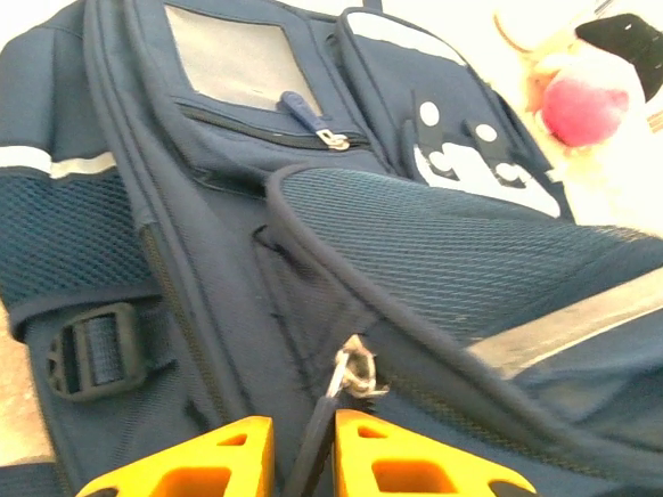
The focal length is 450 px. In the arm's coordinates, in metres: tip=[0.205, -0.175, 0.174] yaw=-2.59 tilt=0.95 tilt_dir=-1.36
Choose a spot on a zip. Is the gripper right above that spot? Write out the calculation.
Zip: at (358, 141)
Where the gripper would land: (297, 432)
Offset right in the picture ≈ 0.066 m
Offset up in the picture ≈ 0.151 m
Picture right, in the arm's axes = (cos(yaw), sin(yaw)) = (cos(-2.59), sin(-2.59)) = (-0.852, -0.524)
Picture up, in the arm's axes = (-sin(yaw), cos(yaw)) = (0.524, -0.852)
Move = offset right × picture right + offset up × picture up = 0.066 × (-0.852, -0.524) + 0.151 × (0.524, -0.852) = (0.023, -0.163) m
New position = tip + move = (0.205, -0.175) + (0.023, -0.163) = (0.228, -0.338) m
Length of the move = √(0.023² + (-0.163)²) = 0.165 m
Lined up (within 0.02 m)? 0.165 ≥ 0.02, so no
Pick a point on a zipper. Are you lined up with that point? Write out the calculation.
Zipper: at (160, 270)
Where the gripper would land: (297, 432)
Offset right in the picture ≈ -0.026 m
Offset up in the picture ≈ 0.055 m
Picture right, in the arm's axes = (cos(yaw), sin(yaw)) = (cos(-2.59), sin(-2.59)) = (-0.852, -0.524)
Picture up, in the arm's axes = (-sin(yaw), cos(yaw)) = (0.524, -0.852)
Move = offset right × picture right + offset up × picture up = -0.026 × (-0.852, -0.524) + 0.055 × (0.524, -0.852) = (0.051, -0.033) m
New position = tip + move = (0.205, -0.175) + (0.051, -0.033) = (0.256, -0.208) m
Length of the move = √(0.051² + (-0.033)²) = 0.061 m
Lined up (within 0.02 m)? 0.061 ≥ 0.02, so no
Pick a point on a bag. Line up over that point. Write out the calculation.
Bag: at (234, 187)
Where the gripper would land: (297, 432)
Offset right in the picture ≈ -0.002 m
Offset up in the picture ≈ 0.096 m
Picture right, in the arm's axes = (cos(yaw), sin(yaw)) = (cos(-2.59), sin(-2.59)) = (-0.852, -0.524)
Picture up, in the arm's axes = (-sin(yaw), cos(yaw)) = (0.524, -0.852)
Move = offset right × picture right + offset up × picture up = -0.002 × (-0.852, -0.524) + 0.096 × (0.524, -0.852) = (0.052, -0.081) m
New position = tip + move = (0.205, -0.175) + (0.052, -0.081) = (0.257, -0.256) m
Length of the move = √(0.052² + (-0.081)²) = 0.096 m
Lined up to begin with (within 0.02 m)? 0.096 ≥ 0.02, so no
